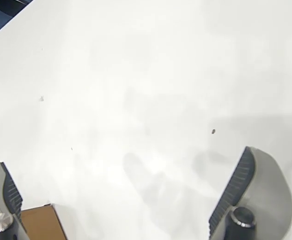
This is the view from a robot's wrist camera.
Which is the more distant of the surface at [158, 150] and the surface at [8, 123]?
The surface at [8, 123].

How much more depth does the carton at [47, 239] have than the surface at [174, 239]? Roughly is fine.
5 centimeters.

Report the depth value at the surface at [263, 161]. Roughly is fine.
9 centimeters.

